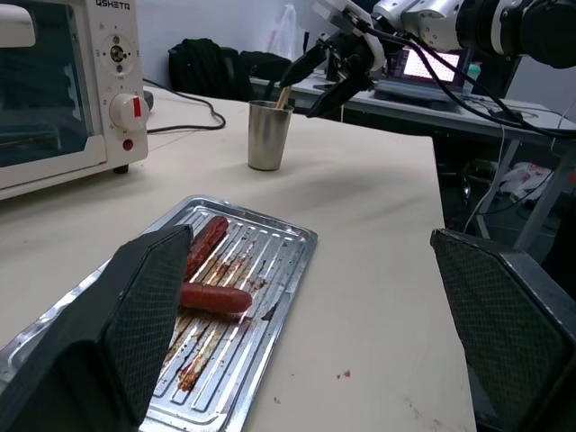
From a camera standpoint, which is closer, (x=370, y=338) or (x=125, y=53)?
(x=370, y=338)

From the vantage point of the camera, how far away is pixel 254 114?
1.538 feet

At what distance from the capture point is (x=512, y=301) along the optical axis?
6.8cm

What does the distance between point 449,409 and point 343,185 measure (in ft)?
1.039

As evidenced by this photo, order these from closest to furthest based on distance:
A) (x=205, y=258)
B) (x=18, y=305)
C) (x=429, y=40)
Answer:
(x=18, y=305) → (x=205, y=258) → (x=429, y=40)

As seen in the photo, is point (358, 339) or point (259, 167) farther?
point (259, 167)

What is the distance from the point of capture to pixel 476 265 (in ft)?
0.264

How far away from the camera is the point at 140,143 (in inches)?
16.42

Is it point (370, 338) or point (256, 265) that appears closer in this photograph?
point (370, 338)

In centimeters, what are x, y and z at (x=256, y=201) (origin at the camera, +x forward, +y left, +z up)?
(40.7, 3.4, 2.0)

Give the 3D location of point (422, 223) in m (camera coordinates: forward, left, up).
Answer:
(0.406, -0.155, -0.006)

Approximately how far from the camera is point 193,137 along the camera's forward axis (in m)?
0.591

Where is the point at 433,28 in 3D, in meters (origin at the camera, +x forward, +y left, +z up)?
(0.412, -0.172, 0.224)

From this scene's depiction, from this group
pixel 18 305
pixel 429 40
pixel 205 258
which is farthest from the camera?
pixel 429 40

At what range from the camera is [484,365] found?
0.251 feet

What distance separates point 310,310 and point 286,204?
0.172 metres

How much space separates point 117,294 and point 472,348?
0.252 feet

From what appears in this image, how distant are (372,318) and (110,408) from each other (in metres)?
0.222

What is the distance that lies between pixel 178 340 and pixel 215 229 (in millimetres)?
123

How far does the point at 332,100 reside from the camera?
441 millimetres

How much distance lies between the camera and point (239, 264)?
30.0 centimetres

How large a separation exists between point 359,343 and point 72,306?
8.18 inches

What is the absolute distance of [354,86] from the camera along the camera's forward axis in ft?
1.423
